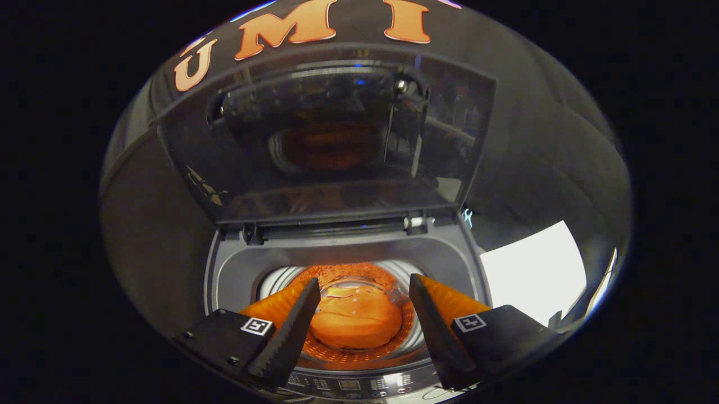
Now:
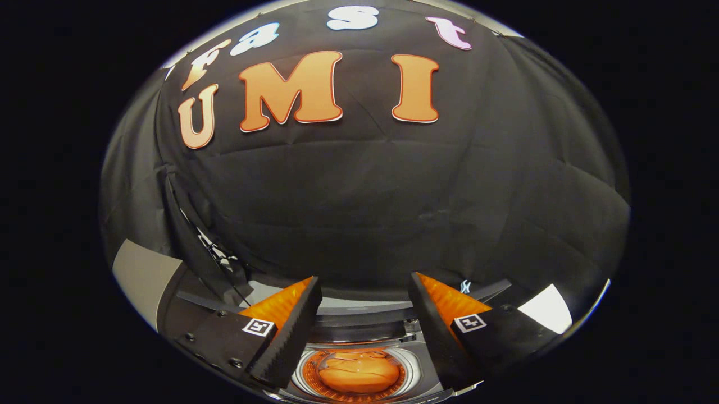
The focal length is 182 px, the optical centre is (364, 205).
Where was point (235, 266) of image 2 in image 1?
[225, 200]
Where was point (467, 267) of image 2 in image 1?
[468, 195]
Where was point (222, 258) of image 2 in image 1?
[213, 194]
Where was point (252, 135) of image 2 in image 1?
[245, 62]
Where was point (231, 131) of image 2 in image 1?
[224, 65]
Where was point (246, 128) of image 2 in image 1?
[240, 57]
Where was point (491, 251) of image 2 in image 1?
[492, 178]
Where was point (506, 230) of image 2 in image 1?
[508, 157]
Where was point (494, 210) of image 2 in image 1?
[493, 132]
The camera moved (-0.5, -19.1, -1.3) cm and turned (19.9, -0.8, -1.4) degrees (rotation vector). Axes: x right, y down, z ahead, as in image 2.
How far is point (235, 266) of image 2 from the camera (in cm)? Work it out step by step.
Same point in image 1: (225, 200)
Lens distortion: too large to triangulate
Depth ≈ 96.2 cm
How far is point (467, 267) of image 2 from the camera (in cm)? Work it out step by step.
Same point in image 1: (468, 195)
Lens distortion: too large to triangulate
Depth ≈ 96.7 cm
